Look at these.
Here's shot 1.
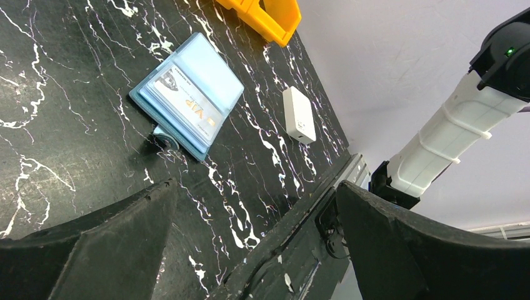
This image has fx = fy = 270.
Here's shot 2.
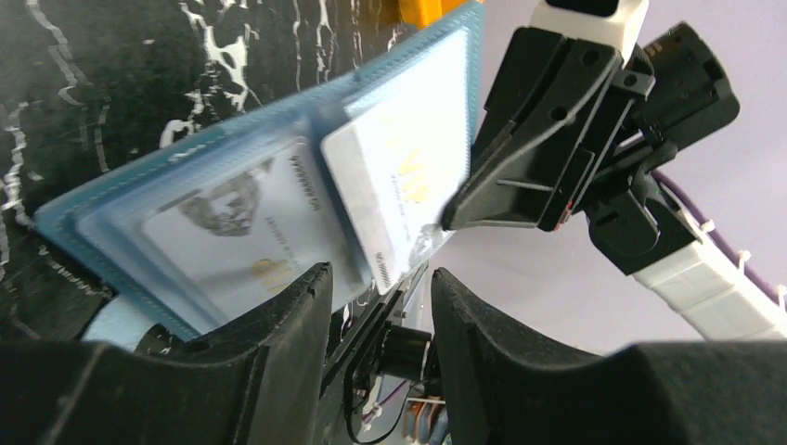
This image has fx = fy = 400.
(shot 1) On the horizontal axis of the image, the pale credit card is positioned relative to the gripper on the left.
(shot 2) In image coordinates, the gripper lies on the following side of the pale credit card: right.
